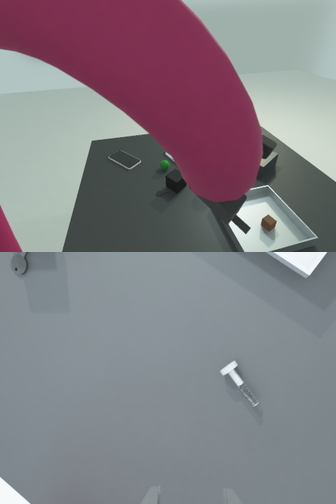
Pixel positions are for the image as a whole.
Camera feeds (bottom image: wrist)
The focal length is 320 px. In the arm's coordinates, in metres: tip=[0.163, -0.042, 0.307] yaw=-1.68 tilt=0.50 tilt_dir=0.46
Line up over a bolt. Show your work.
Bolt: at (239, 382)
Where the gripper would land: (241, 371)
Error right in the image ≈ -0.001 m
Error up in the image ≈ -0.009 m
Image right, in the arm's axes = (cos(yaw), sin(yaw)) = (cos(-1.68), sin(-1.68)) = (-0.109, -0.994)
Image up, in the arm's axes = (-sin(yaw), cos(yaw)) = (0.994, -0.109)
Move = error right · image right + error up · image up = -0.001 · (-0.109, -0.994) + (-0.009) · (0.994, -0.109) = (-0.009, 0.002) m
New position = tip + move = (0.163, -0.042) + (-0.009, 0.002) = (0.154, -0.040) m
Distance to move = √((-0.009)² + 0.002²) = 0.009 m
Lined up already (within 0.02 m)? 0.009 < 0.02, so yes
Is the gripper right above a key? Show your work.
Key: at (19, 263)
Where the gripper would land: (241, 371)
Error right in the image ≈ -0.274 m
Error up in the image ≈ 0.107 m
Image right, in the arm's axes = (cos(yaw), sin(yaw)) = (cos(-1.68), sin(-1.68)) = (-0.109, -0.994)
Image up, in the arm's axes = (-sin(yaw), cos(yaw)) = (0.994, -0.109)
Move = error right · image right + error up · image up = -0.274 · (-0.109, -0.994) + 0.107 · (0.994, -0.109) = (0.136, 0.261) m
New position = tip + move = (0.163, -0.042) + (0.136, 0.261) = (0.299, 0.219) m
Distance to move = √(0.136² + 0.261²) = 0.294 m
Lined up (within 0.02 m)? 0.294 ≥ 0.02, so no
